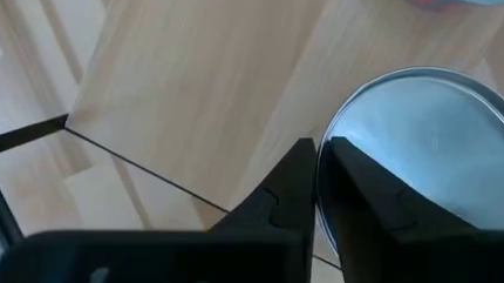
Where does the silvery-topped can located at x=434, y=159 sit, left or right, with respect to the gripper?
Right
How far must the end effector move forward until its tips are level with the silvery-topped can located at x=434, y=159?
0.5 inches
